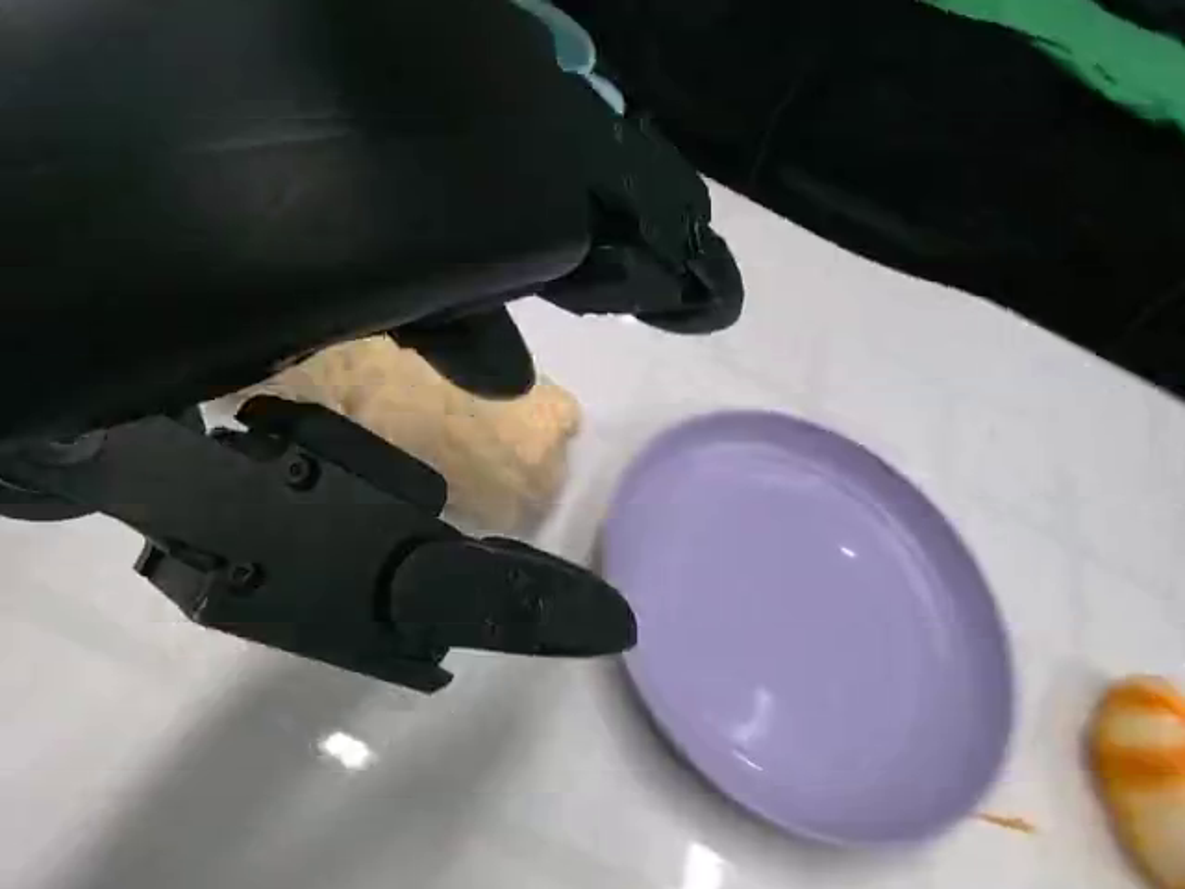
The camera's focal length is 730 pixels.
- Tell me how wide the plate at (817, 630) is.
A. 138 millimeters
B. 97 millimeters
C. 196 millimeters
D. 278 millimeters
- C. 196 millimeters
- what is distance of the towel at (474, 445) to the camera
A. 54 millimeters
B. 298 millimeters
C. 95 millimeters
D. 169 millimeters
- B. 298 millimeters
- Checking: how far is the towel at (474, 445) from the plate at (817, 630)?
A. 649 millimeters
B. 337 millimeters
C. 1250 millimeters
D. 175 millimeters
- D. 175 millimeters
